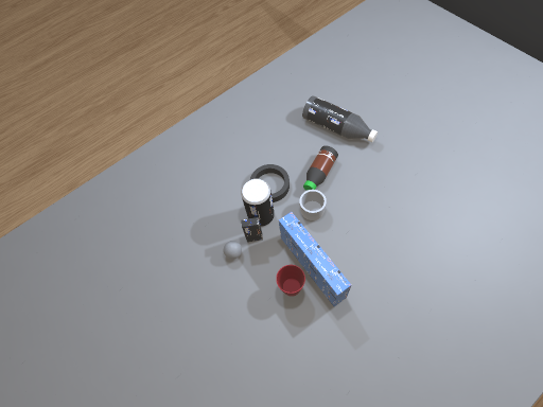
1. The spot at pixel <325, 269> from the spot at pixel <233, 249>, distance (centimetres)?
~22cm
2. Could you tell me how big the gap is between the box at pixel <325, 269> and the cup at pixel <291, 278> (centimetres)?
~2cm
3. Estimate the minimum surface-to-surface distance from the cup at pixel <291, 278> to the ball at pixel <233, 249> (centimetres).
~11cm
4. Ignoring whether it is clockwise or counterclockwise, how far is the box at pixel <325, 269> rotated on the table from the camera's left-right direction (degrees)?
~56°
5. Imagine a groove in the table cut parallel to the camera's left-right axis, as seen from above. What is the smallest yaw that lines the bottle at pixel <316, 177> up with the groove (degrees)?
~61°
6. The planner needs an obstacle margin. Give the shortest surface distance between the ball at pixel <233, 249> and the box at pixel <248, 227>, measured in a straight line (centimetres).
~2cm
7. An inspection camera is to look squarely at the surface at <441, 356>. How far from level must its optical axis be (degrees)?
~90°
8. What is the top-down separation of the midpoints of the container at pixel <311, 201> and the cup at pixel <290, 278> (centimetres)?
~20cm
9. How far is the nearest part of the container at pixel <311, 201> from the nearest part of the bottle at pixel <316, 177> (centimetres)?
~1cm
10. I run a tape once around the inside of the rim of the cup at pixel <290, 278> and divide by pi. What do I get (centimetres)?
~6cm
